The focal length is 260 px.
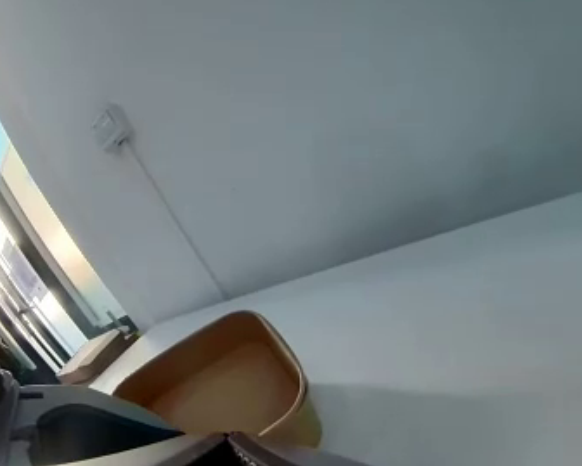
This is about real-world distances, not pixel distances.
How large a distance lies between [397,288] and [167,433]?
292 millimetres

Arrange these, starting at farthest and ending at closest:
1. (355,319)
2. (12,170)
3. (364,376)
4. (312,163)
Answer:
(12,170)
(312,163)
(355,319)
(364,376)

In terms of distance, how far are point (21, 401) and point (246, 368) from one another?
0.582 ft

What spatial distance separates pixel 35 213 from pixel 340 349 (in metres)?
1.83

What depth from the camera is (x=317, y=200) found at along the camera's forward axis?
1.705ft

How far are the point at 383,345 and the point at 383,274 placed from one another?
150mm

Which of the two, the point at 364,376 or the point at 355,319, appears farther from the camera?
the point at 355,319

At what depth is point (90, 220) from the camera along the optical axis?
64.2 cm

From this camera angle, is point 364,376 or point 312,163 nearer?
point 364,376

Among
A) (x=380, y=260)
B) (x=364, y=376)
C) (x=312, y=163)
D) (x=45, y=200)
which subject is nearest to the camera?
(x=364, y=376)

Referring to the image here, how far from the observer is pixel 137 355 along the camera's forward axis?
52.5cm

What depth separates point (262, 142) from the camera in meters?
0.51

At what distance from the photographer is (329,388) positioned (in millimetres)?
204

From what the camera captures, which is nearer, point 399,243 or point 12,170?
point 399,243

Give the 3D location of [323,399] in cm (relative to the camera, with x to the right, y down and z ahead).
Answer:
(3.3, 13.8, 19.5)

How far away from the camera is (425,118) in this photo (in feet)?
1.46

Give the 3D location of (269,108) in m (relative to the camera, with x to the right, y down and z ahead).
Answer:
(-0.033, -0.230, 0.489)

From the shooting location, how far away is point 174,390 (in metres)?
0.20

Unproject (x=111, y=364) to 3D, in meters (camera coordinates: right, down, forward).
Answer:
(-0.495, 0.346, 0.547)

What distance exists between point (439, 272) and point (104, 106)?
744 millimetres

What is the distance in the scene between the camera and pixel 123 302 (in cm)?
71.1

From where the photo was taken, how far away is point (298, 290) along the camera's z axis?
46.2cm

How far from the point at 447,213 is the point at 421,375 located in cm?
37.5
